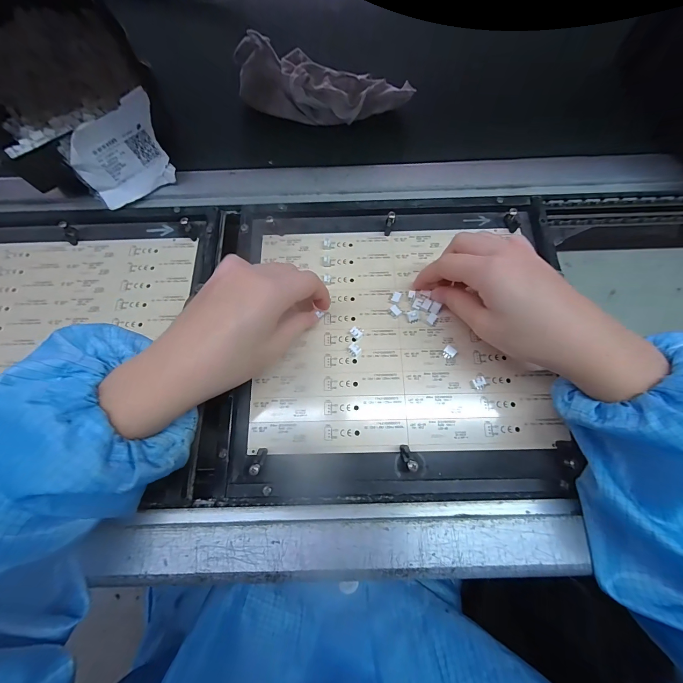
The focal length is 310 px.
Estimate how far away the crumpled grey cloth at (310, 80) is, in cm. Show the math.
Edge pixels: (236, 46), (407, 102)
Actual size ≈ 20.0 cm
Size in the image = √((407 - 236)² + (102 - 46)²) = 180 px
Distance = focal length × actual size / size in the image = 310 × 20.0 / 180 = 34.4 cm
